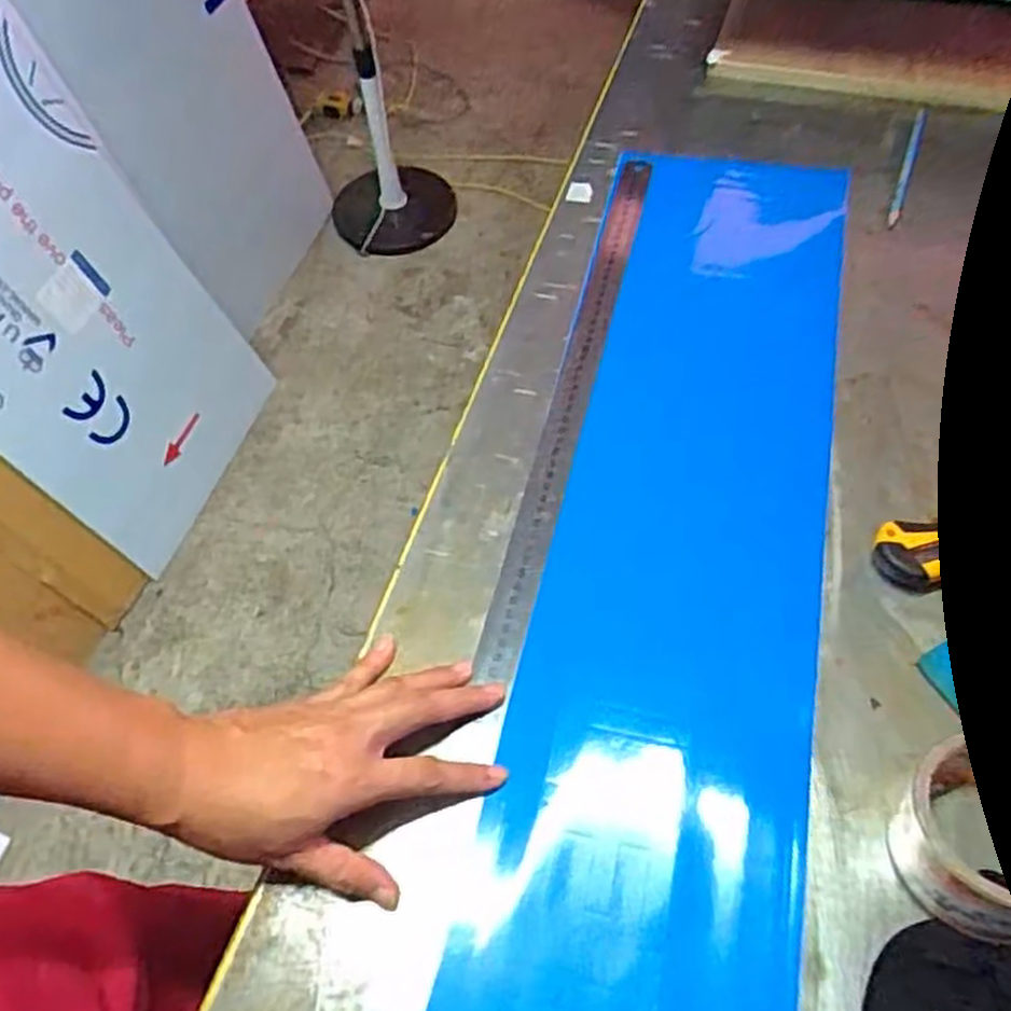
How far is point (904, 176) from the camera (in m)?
0.743
